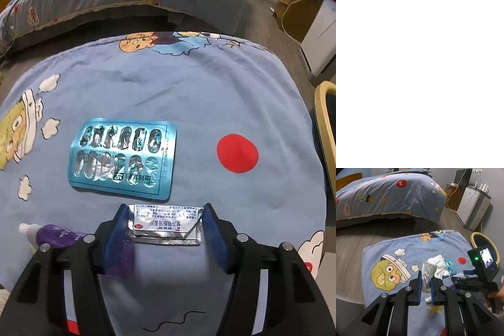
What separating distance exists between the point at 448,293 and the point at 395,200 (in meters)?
0.639

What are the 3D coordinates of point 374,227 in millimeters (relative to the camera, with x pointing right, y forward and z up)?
(-509, 748, 274)

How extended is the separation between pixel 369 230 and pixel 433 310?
88.8 centimetres

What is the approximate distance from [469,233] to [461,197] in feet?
2.730

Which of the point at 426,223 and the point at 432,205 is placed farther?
the point at 426,223

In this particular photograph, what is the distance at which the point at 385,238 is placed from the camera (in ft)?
2.177

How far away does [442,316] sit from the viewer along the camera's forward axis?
18.2 cm

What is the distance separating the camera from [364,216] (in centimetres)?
56.2

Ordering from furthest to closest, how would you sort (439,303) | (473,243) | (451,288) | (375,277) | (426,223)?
(426,223) → (473,243) → (375,277) → (451,288) → (439,303)

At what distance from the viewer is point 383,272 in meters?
0.255

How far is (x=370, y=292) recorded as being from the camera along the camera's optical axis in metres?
0.203

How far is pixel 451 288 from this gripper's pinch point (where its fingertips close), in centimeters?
14.5

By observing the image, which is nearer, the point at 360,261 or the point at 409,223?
the point at 360,261

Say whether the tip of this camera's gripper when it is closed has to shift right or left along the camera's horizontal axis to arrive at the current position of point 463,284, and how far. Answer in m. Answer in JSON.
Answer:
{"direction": "right", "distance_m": 0.100}

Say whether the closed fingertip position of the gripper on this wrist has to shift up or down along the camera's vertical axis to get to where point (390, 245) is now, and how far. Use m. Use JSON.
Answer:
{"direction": "up", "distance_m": 0.065}

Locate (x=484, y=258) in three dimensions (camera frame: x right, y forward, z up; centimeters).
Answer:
(14.9, 13.8, -1.5)

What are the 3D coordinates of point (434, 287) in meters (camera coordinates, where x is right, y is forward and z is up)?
(0.016, 0.080, -0.039)

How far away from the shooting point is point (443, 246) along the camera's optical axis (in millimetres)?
358

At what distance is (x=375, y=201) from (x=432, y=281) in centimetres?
71.0

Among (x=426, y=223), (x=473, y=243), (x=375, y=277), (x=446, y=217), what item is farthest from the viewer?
(x=446, y=217)

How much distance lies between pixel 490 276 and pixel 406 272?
253mm

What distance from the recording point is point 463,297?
5.9 centimetres

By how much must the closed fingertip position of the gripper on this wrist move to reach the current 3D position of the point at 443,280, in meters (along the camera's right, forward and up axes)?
(0.073, 0.132, -0.065)

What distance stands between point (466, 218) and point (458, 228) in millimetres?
191

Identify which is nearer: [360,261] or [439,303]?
[439,303]

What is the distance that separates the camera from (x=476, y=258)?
0.142 metres

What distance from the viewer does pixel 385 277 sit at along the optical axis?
24.5cm
